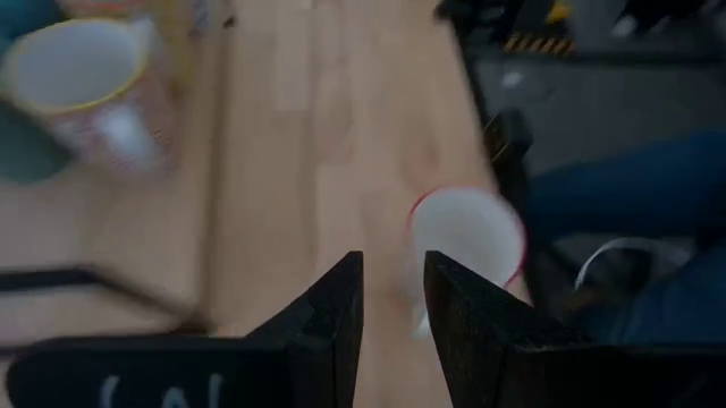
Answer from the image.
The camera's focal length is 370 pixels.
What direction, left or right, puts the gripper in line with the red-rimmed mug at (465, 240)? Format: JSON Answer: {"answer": "right"}
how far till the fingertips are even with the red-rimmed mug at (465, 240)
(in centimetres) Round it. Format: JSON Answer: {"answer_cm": 16}
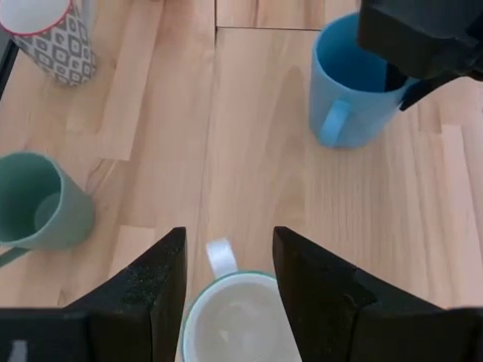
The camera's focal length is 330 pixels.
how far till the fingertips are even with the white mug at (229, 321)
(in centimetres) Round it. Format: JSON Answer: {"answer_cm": 7}
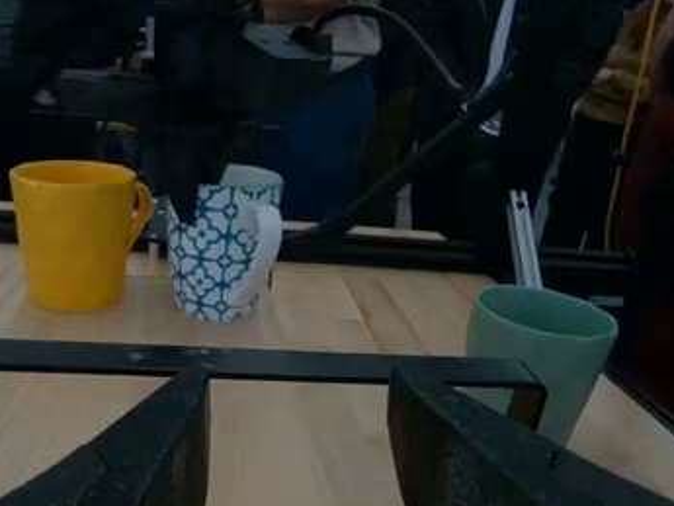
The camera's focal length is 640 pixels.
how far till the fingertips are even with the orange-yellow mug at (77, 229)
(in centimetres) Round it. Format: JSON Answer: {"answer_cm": 37}
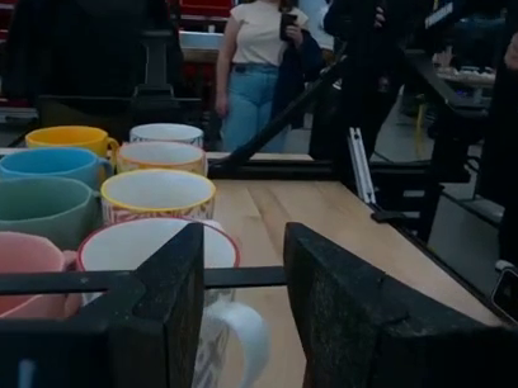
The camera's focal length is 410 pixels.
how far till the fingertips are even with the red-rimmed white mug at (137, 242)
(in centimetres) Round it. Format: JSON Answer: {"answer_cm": 11}
